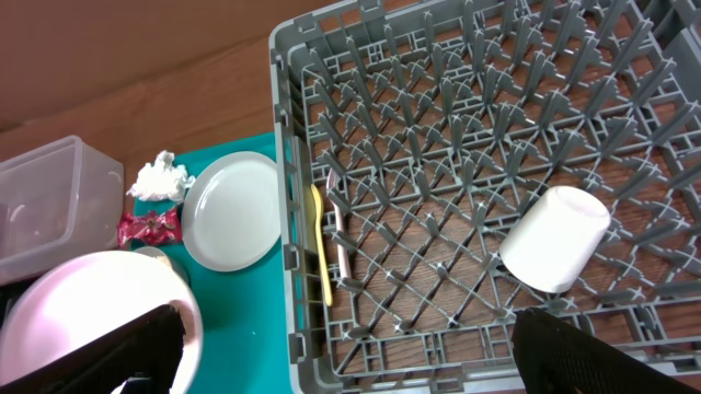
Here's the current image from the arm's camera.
If the wrist turned the camera toward the white cup, would it be turning left or right?
[A] left
[B] right
[B]
Is a leftward sweep from the image centre the one that risks meeting the white cup?
[A] no
[B] yes
[A]
